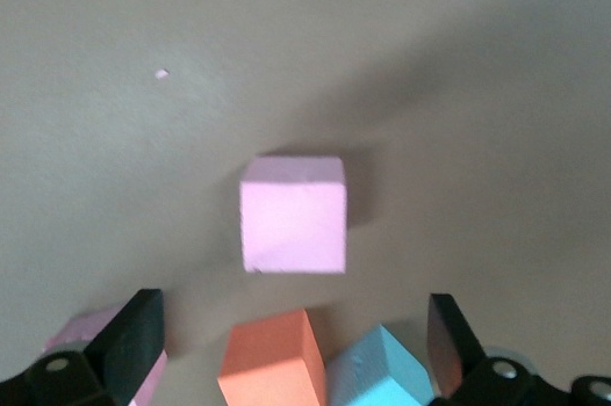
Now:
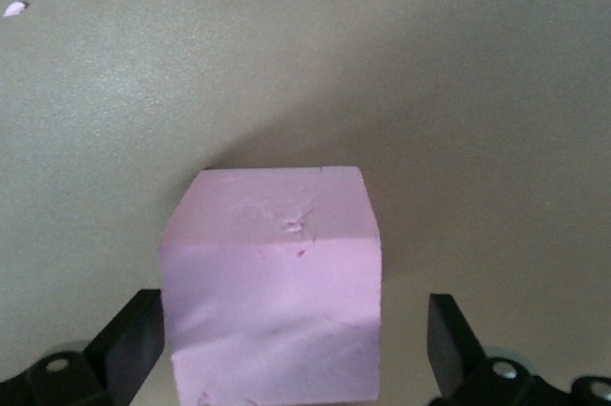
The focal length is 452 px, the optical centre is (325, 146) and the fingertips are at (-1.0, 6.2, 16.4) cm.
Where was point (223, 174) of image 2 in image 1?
[267, 158]
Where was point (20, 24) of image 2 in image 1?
[162, 82]
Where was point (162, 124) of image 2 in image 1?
[233, 133]
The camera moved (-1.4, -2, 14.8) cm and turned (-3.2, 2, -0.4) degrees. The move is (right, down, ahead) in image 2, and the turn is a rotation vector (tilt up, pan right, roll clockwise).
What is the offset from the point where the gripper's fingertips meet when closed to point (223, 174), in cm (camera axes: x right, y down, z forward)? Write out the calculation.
Same point in image 1: (267, 158)
Lens distortion: small
Corrected for the turn = (267, 158) rotated by (3.2, -2, 0.4) degrees = (251, 132)
Shift in y = 132 − 174 = -42 px
Pixels from centre = 132 − 146 = -14 px
Depth = (focal length × move down − pixels from centre × move ahead) ÷ shift = (452 × (-2) − (-14) × 14.8) ÷ (-42) = (-904 − (-207.2)) ÷ (-42) = -696.8 ÷ (-42) = 16.6 cm
Right of the camera = (x − centre x) × depth ÷ focal length = (223 − 325) × 16.6 ÷ 452 = -3.7 cm
Down from the camera = (y − centre y) × depth ÷ focal length = (174 − 146) × 16.6 ÷ 452 = 1.0 cm
From the fingertips = (right, down, depth) − fingertips = (-3.7, 1.0, 16.6) − (-1.0, 6.2, 16.4) = (-2.7, -5.2, 0.2) cm
Would closing now pinch that exact spot? no
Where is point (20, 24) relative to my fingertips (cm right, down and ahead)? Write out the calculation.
Same point in image 1: (162, 82)
Lens distortion: small
Corrected for the turn = (162, 82) rotated by (3.2, -2, 0.4) degrees = (143, 54)
Shift in x = 143 − 20 = 123 px
Pixels from centre = 143 − 325 = -182 px
Depth = (focal length × move right − pixels from centre × move ahead) ÷ shift = (452 × (-1.4) − (-182) × 14.8) ÷ 123 = (-632.8 − (-2693.6)) ÷ 123 = 2060.8 ÷ 123 = 16.8 cm
Right of the camera ≈ -11.5 cm
Down from the camera ≈ -4.6 cm
From the fingertips = (right, down, depth) − fingertips = (-11.5, -4.6, 16.8) − (-1.0, 6.2, 16.4) = (-10.5, -10.8, 0.4) cm
Would closing now pinch that exact spot? no
